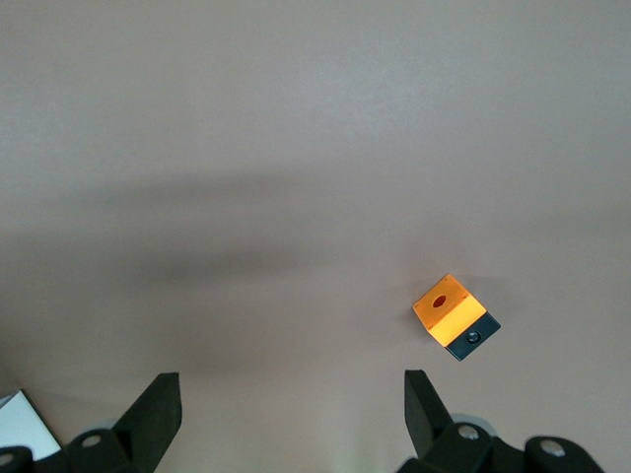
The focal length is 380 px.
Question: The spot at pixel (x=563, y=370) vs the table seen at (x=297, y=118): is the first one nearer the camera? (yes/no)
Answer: No.

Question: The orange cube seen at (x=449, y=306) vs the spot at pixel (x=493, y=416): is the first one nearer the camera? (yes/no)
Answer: Yes.

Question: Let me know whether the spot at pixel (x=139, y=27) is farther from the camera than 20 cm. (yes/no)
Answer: Yes.

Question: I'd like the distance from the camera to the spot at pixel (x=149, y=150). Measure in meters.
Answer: About 0.483 m.

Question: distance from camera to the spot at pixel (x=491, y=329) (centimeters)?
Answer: About 48.5 cm.

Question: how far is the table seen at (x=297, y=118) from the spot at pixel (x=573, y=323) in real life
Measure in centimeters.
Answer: About 50.8 cm.

